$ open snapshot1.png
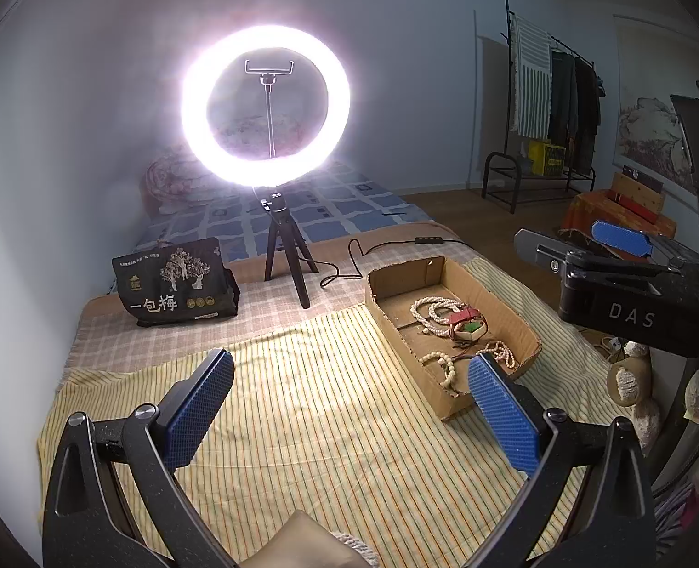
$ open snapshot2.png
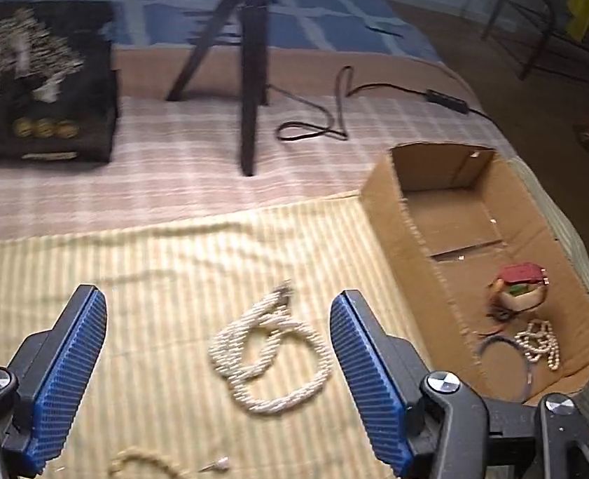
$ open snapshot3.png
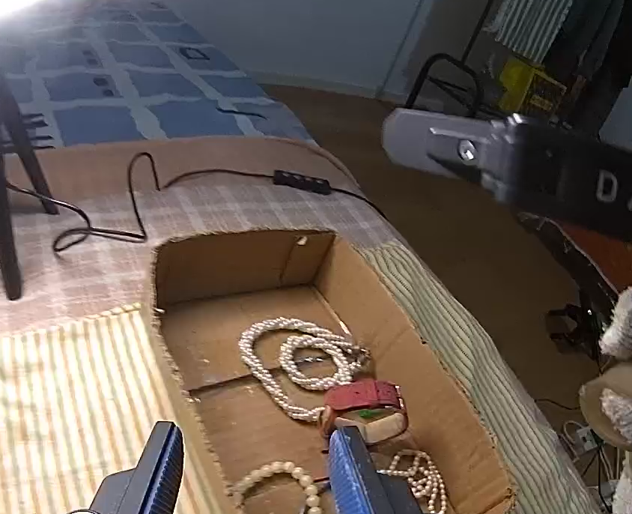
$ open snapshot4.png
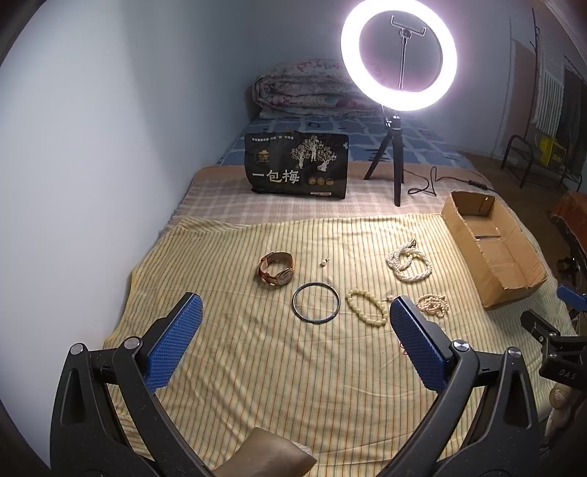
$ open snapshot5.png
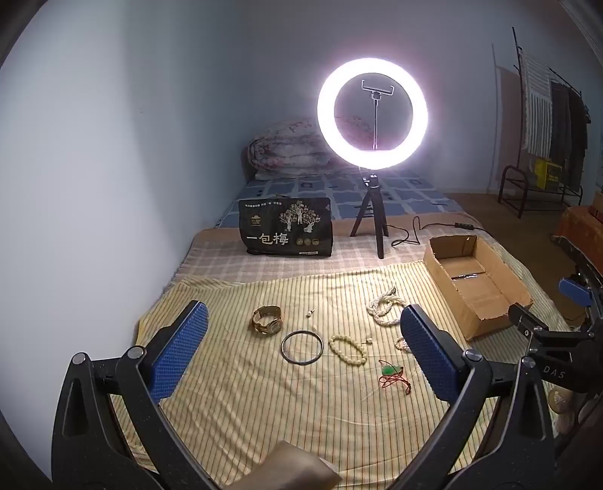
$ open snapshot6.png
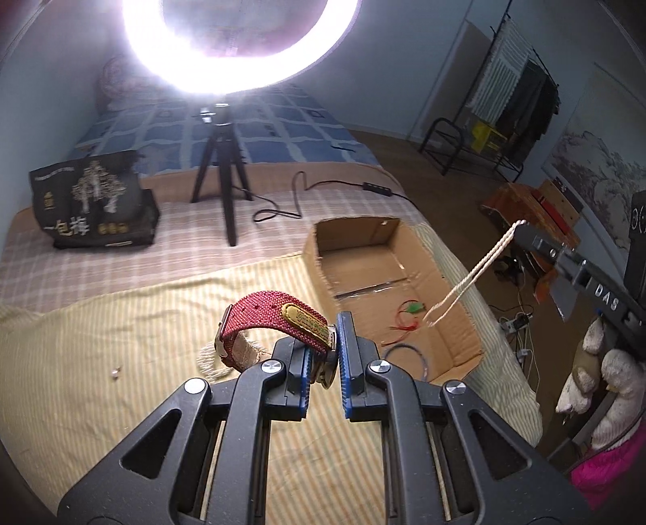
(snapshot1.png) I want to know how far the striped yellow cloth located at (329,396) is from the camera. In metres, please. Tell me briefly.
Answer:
Maybe 0.351 m.
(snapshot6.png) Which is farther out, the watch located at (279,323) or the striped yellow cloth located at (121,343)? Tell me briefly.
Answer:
Farther: the striped yellow cloth
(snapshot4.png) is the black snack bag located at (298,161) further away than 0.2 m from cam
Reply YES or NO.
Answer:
YES.
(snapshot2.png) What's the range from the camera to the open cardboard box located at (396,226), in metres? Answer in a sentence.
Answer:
I'd estimate 0.350 m.
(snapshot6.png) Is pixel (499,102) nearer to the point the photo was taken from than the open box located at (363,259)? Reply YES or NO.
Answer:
NO.
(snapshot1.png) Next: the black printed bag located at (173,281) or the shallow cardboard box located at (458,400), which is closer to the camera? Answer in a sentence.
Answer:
The shallow cardboard box sits closer.
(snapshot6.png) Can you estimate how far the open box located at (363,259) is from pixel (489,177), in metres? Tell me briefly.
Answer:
Estimated: 2.596 m.
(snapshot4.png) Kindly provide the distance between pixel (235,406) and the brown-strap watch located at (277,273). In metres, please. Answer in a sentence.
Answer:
The distance is about 0.219 m.
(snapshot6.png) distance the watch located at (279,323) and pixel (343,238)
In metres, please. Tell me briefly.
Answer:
Looks like 0.302 m.
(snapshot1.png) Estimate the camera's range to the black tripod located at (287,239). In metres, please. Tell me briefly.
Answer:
0.479 m.
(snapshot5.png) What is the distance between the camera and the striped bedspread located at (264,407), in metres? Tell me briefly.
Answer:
About 0.267 m from the camera.
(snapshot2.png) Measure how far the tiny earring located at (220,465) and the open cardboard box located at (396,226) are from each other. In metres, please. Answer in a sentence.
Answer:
They're about 0.223 m apart.
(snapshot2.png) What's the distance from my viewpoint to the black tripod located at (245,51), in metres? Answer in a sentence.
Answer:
The camera is 0.342 m from the black tripod located at (245,51).
